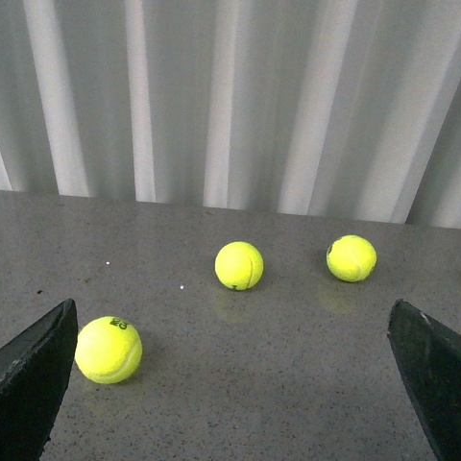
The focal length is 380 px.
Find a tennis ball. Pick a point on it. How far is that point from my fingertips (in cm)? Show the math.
Where the fingertips would meet: at (229, 316), depth ~ 10.2 cm
Tennis ball: at (108, 351), depth ~ 36.6 cm
Forward = object depth - fingertip depth = 36.6 - 10.2 = 26.4 cm
Right of the fingertips ~ -9.2 cm
Down from the fingertips ~ 8.8 cm
Distance = sqrt(forward**2 + right**2 + down**2) = sqrt(26.4**2 + (-9.2)**2 + 8.8**2) = 29.3 cm
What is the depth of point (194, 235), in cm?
66.0
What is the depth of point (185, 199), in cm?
75.9
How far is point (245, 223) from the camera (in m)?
0.709
